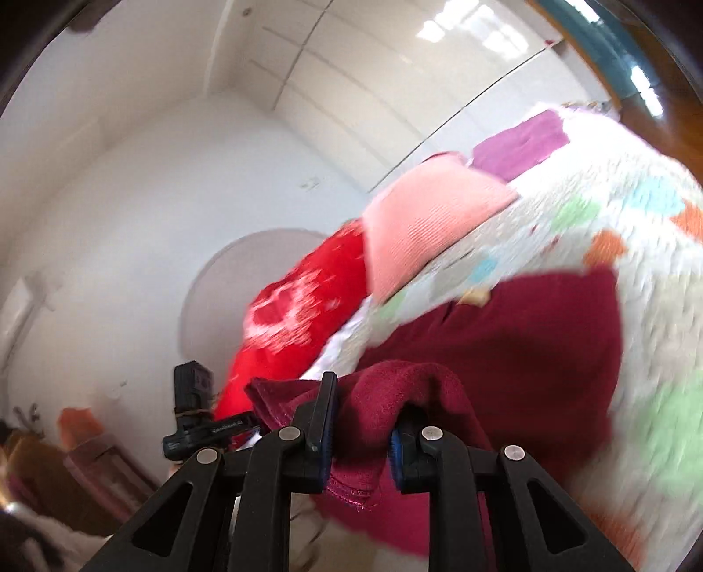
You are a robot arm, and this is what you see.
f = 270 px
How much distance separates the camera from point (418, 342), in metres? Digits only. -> 0.369
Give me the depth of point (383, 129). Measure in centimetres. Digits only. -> 177.3
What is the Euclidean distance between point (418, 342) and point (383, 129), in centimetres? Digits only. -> 204.2
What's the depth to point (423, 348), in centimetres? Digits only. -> 34.5
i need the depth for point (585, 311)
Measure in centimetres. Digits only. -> 16.6
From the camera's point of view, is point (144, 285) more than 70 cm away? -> yes
